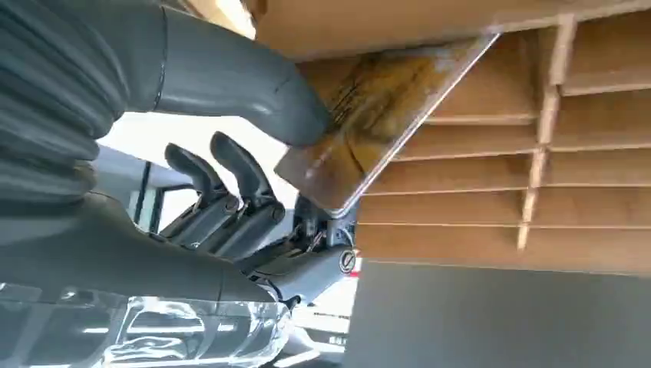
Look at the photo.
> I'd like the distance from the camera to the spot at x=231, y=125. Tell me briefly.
Maybe 0.350 m.
